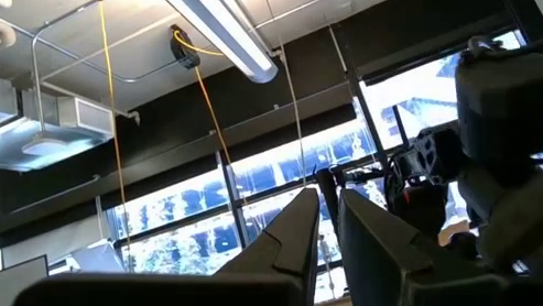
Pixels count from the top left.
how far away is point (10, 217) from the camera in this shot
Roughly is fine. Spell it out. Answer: Three hundred eighty-six centimetres.
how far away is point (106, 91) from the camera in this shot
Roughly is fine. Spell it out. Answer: Three hundred forty-four centimetres.
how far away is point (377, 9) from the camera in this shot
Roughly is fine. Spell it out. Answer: Three hundred fifteen centimetres.
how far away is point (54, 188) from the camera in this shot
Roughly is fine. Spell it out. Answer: Three hundred eighty-four centimetres.
